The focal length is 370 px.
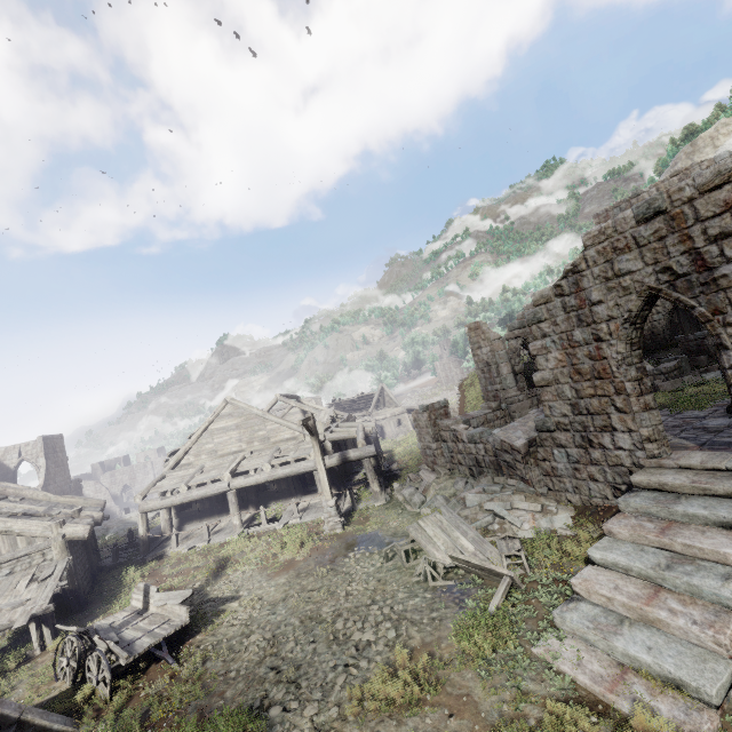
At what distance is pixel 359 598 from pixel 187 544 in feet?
36.4

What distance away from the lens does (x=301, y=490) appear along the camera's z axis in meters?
19.3

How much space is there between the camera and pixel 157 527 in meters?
21.6

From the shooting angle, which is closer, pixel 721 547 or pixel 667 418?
pixel 721 547

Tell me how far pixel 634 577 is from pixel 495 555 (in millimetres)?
3205

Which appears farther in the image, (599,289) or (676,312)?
(676,312)

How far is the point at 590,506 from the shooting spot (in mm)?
10594

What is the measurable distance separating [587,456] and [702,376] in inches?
397

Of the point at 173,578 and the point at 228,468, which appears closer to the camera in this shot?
the point at 173,578

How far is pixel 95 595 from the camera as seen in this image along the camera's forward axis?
46.1 ft

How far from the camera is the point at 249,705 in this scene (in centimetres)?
690

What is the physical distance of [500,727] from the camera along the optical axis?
521 centimetres

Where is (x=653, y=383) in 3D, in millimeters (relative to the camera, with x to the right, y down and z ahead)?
(13619, 839, 17328)

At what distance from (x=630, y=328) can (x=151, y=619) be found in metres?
14.6

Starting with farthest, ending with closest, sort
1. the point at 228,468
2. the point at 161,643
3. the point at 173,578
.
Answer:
the point at 228,468
the point at 173,578
the point at 161,643

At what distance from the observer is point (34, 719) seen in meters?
7.11

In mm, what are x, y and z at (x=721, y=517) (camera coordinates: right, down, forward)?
(6591, 2813, 6793)

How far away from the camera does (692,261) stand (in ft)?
25.0

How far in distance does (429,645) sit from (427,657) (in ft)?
2.13

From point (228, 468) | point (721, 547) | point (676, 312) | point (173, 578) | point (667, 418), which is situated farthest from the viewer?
point (676, 312)

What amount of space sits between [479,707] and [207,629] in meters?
7.54

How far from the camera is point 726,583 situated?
19.2ft

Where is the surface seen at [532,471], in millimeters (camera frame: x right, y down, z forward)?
(5343, 3396, 11750)
